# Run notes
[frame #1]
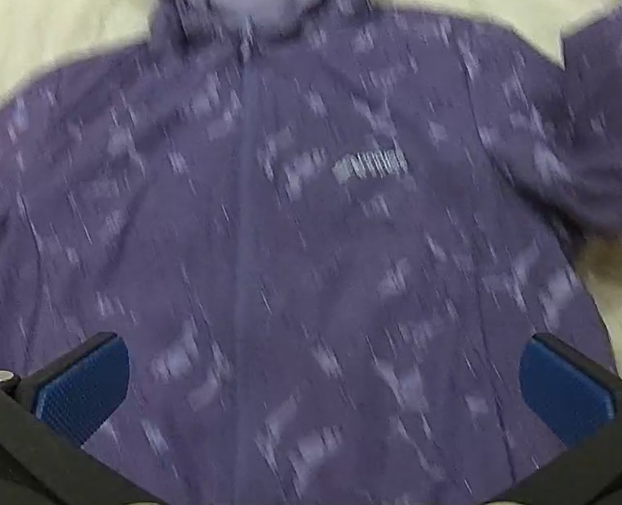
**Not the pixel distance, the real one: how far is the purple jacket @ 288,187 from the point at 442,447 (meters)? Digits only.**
0.19

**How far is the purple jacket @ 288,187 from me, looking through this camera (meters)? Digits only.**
0.39

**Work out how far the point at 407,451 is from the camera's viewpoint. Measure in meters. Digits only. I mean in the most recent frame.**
0.31

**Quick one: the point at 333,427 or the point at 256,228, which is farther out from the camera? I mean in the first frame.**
point at 256,228

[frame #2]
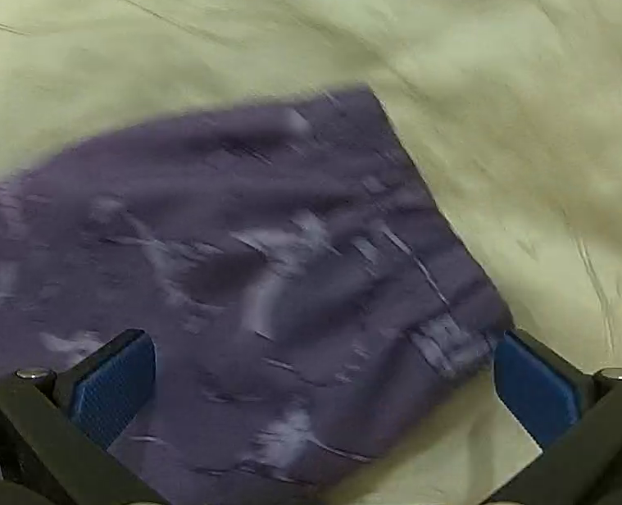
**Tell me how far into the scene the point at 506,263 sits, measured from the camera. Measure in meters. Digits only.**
0.18

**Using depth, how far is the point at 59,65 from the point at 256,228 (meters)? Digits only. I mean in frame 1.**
0.22

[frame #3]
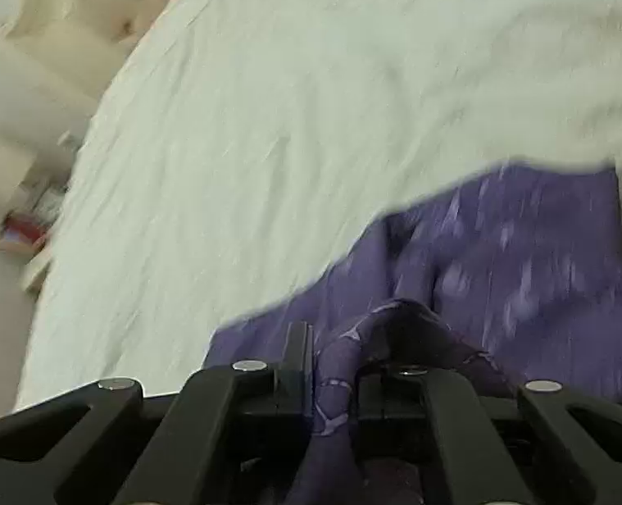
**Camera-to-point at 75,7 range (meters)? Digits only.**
1.57

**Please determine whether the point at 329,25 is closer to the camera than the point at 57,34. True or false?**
true

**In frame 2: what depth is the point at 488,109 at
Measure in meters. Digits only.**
0.19

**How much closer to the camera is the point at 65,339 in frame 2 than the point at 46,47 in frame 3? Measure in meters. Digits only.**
1.49

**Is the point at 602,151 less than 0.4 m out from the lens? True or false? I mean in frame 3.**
true

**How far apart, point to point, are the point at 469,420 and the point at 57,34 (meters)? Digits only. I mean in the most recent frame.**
1.86

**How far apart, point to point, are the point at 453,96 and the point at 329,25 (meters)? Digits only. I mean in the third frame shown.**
0.34

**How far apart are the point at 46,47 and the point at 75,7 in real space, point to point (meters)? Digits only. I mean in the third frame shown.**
0.17

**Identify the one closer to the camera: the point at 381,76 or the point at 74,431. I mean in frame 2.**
point at 74,431

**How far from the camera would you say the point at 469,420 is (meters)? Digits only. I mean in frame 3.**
0.08

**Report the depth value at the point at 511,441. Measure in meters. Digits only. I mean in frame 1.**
0.30

